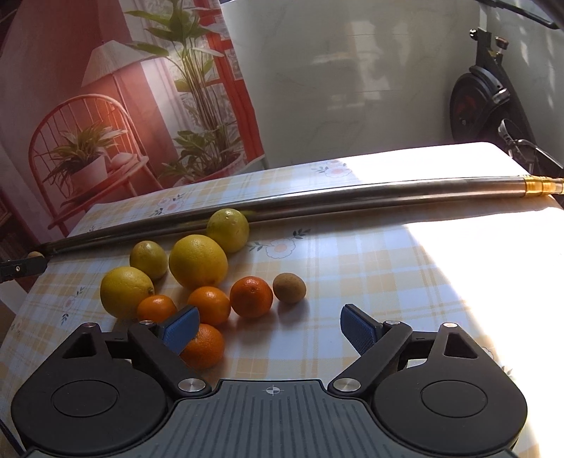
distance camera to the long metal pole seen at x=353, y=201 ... 27.9cm.
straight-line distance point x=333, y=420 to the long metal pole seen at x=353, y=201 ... 26.1cm.
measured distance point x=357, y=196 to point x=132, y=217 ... 38.3cm.
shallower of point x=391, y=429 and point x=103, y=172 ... Point x=391, y=429.
